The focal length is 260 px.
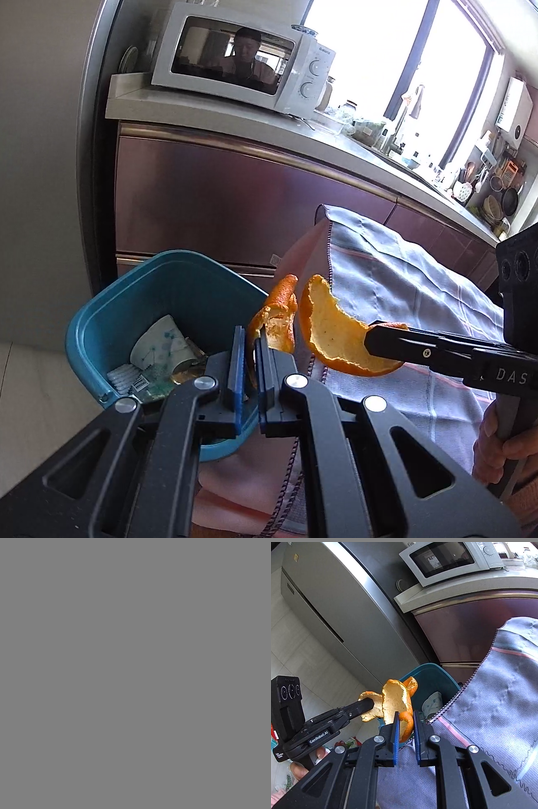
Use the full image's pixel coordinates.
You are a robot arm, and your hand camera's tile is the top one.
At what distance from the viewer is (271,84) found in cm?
53.6

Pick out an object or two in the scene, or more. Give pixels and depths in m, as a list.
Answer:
- cloth [390,282]: 0.302 m
- small peel [276,319]: 0.130 m
- bin [162,282]: 0.301 m

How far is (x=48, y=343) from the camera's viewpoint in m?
0.57

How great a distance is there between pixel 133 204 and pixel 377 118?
1.07 metres

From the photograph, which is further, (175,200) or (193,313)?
(175,200)

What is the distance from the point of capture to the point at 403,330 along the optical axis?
5.39 inches

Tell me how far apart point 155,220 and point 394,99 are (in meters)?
1.39

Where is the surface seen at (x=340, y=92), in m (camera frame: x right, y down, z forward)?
(0.364, -0.844, 0.982)

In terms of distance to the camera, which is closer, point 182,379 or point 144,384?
point 144,384

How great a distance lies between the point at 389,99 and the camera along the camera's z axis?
1.08m

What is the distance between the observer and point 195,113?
387 mm

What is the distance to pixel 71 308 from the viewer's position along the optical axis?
0.50 metres

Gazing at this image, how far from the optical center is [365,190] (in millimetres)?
613

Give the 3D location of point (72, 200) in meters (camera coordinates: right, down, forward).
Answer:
(-0.343, -0.122, 0.339)

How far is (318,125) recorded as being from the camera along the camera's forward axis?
0.72 meters

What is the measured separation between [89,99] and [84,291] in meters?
0.42

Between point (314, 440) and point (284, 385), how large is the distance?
0.03 m

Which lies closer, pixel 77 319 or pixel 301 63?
pixel 77 319
